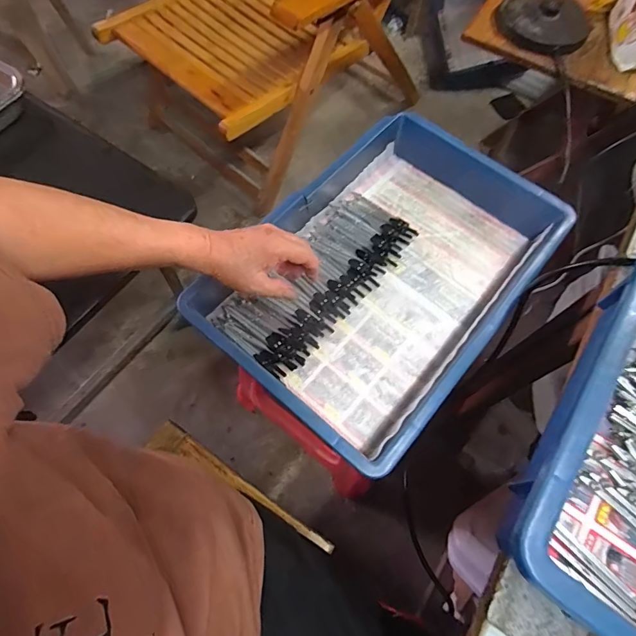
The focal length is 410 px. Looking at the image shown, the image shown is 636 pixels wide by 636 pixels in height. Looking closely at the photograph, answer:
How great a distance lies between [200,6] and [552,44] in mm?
822

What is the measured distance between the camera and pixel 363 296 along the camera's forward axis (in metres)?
0.542

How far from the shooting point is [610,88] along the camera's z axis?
0.623 meters

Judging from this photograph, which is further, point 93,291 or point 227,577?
point 93,291

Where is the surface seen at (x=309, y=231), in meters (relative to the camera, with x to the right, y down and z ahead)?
(-0.012, -0.119, 0.566)

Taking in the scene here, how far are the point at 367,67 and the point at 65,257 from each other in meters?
1.283

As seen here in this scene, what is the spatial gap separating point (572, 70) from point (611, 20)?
0.108 metres

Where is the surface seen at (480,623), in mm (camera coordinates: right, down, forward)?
(107, 201, 271)

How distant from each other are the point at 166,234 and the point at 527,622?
1.291 feet

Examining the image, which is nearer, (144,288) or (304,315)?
(304,315)

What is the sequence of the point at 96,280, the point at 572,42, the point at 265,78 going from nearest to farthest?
the point at 96,280 → the point at 572,42 → the point at 265,78

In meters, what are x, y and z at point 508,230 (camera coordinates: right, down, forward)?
(0.271, -0.124, 0.586)

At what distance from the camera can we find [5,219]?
0.271 metres

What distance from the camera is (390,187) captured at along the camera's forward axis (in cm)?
61.9

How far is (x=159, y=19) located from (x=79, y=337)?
30.60 inches

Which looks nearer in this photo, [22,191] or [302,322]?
[22,191]

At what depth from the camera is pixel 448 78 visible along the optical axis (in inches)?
53.44

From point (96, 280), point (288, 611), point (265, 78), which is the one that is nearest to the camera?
point (288, 611)

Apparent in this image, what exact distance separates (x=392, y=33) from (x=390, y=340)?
1.370 m

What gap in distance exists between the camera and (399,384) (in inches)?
19.51

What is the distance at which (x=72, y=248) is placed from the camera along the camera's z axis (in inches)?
12.01

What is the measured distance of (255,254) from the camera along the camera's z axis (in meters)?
0.392

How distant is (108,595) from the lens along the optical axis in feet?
0.625
